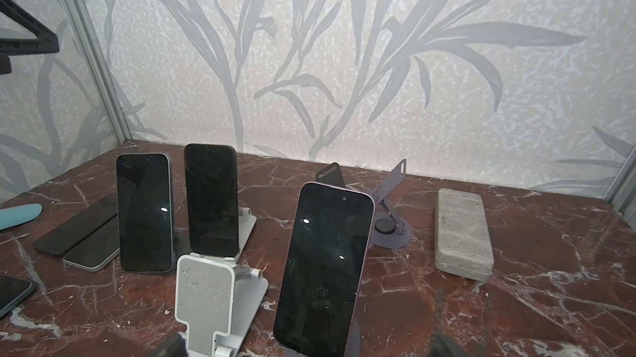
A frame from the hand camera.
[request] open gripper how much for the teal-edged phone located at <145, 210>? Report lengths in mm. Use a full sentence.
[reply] The physical width of the teal-edged phone located at <145, 210> comes out to 73 millimeters.
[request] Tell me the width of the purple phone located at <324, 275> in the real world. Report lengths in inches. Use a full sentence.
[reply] The real width of the purple phone located at <324, 275> is roughly 2.7 inches.
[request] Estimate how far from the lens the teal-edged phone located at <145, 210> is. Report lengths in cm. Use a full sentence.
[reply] The distance between the lens and the teal-edged phone located at <145, 210> is 35.7 centimeters.
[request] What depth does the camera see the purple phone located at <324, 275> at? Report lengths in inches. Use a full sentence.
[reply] Measured from the camera, the purple phone located at <324, 275> is 9.6 inches away.
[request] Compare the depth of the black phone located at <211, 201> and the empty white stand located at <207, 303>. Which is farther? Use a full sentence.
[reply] From the camera's viewpoint, the farther of the black phone located at <211, 201> and the empty white stand located at <207, 303> is the black phone.
